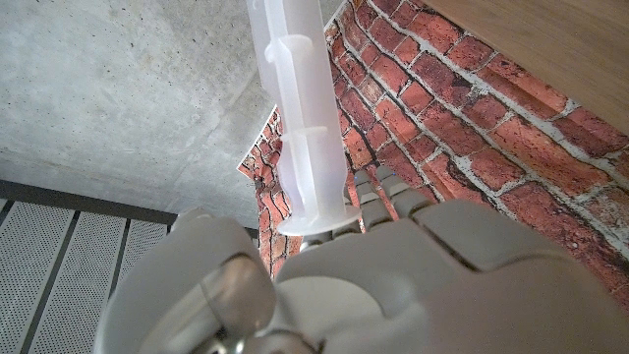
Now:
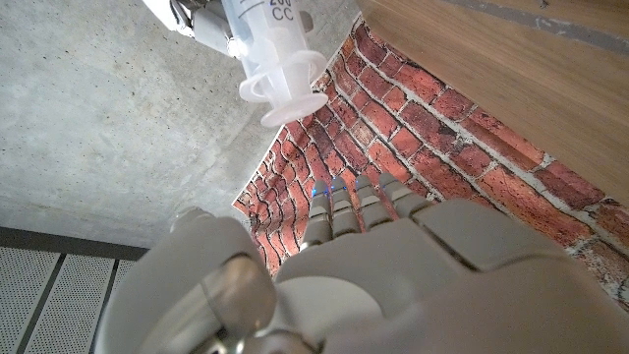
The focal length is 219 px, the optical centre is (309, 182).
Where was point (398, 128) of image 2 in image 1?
[409, 82]
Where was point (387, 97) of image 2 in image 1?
[399, 50]
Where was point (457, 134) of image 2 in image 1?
[472, 85]
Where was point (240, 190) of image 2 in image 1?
[244, 154]
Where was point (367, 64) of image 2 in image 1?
[378, 14]
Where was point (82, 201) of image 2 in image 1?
[90, 159]
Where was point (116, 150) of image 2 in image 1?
[119, 108]
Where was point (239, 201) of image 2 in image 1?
[243, 165]
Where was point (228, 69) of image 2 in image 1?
[229, 19]
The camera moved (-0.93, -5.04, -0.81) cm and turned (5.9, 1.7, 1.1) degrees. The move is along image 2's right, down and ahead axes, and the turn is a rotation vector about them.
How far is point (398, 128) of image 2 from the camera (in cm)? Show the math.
Same point in image 1: (409, 82)
Lens distortion: small, but non-square pixels can throw off triangulation
Depth by eye: about 66.8 cm
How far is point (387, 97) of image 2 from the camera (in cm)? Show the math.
Same point in image 1: (399, 50)
Lens distortion: small, but non-square pixels can throw off triangulation
Depth by eye: about 72.0 cm
